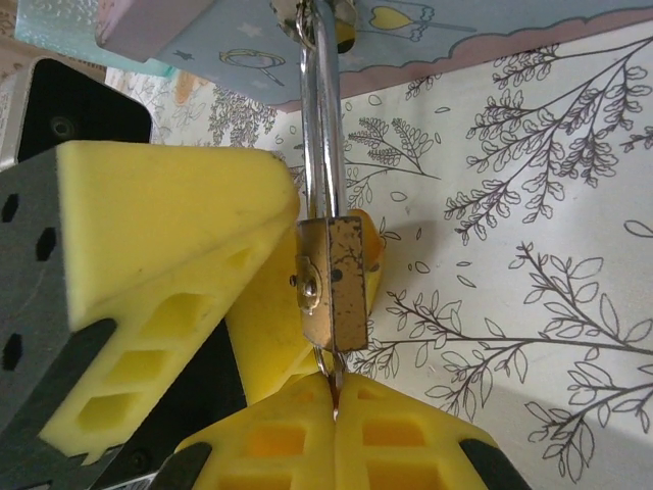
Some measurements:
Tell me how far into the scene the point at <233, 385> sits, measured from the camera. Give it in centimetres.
Looks like 11.6 centimetres.
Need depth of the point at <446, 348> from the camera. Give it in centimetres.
Approximately 10.3 centimetres.
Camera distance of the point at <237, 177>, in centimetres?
6.8 centimetres.
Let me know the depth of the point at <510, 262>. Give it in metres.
It's about 0.093 metres away.
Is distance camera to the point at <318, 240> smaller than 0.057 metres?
no
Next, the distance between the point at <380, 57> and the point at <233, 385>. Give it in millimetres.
Looks like 104 millimetres.
